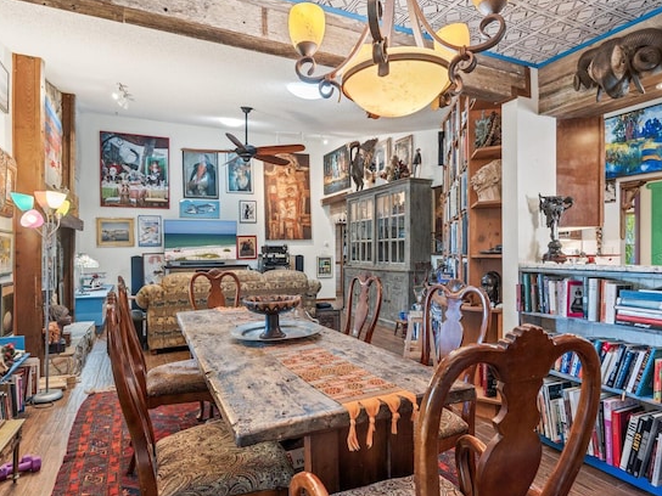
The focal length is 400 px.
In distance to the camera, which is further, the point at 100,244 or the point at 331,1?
the point at 100,244

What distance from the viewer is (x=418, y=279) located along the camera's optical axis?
18.3ft

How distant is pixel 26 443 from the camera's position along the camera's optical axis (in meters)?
2.36

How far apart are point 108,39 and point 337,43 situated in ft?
7.88

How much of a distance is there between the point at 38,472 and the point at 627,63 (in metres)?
3.74

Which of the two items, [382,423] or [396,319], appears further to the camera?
[396,319]

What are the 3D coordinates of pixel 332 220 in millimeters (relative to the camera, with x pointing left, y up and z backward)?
(-29, 615, -9263)

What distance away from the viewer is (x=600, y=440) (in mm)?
2128

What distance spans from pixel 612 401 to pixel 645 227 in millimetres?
3420

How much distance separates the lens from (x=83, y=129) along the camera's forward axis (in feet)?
23.9

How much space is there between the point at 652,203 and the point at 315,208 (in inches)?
240

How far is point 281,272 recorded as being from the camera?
4.95 meters

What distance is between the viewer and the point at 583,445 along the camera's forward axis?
0.77 metres

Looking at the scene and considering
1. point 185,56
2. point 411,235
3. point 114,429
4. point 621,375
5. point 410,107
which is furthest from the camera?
point 411,235

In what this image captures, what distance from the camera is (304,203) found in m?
9.18

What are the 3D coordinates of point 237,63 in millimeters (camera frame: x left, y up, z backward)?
(874, 1716, -3787)

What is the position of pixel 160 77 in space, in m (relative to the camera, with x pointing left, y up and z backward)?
(1.89, 1.88, -4.42)

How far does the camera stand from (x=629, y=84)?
2256 mm

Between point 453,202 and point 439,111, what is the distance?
1465 mm

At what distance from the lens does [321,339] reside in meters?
1.99

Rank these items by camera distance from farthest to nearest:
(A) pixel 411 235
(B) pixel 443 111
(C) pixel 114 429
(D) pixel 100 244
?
1. (D) pixel 100 244
2. (A) pixel 411 235
3. (B) pixel 443 111
4. (C) pixel 114 429

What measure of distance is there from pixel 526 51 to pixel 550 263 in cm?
135

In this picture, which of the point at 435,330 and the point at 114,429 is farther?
the point at 435,330
